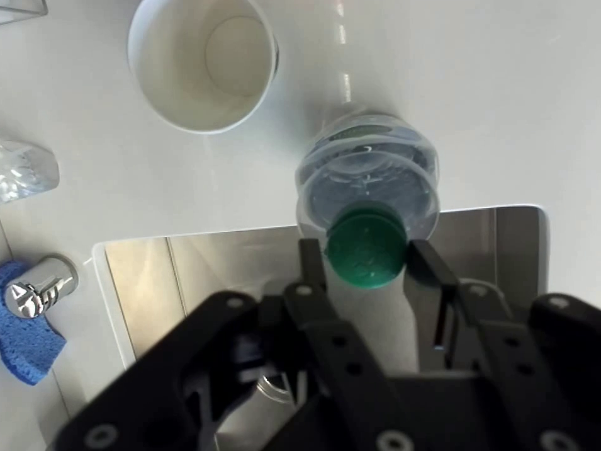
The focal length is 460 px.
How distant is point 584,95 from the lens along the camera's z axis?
1.161 feet

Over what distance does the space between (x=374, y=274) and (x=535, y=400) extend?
0.325ft

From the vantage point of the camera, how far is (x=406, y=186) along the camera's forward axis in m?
0.209

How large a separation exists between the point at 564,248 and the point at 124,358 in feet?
1.449

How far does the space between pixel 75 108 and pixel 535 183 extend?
0.394 meters

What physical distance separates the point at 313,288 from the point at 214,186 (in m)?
0.300

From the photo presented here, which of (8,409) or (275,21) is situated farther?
(8,409)

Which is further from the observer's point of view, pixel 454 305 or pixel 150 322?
pixel 150 322

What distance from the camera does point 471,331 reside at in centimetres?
10.5

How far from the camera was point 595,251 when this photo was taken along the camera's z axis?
0.391 m

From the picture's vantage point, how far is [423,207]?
0.690ft

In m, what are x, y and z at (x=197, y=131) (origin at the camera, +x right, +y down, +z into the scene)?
(-0.062, -0.057, 0.278)

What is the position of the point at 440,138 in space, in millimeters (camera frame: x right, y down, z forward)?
(111, -70, 376)

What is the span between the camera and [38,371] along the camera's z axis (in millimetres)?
426

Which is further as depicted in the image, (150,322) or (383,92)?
(150,322)

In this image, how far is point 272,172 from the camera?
0.401m

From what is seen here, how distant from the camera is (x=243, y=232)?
61.9 centimetres
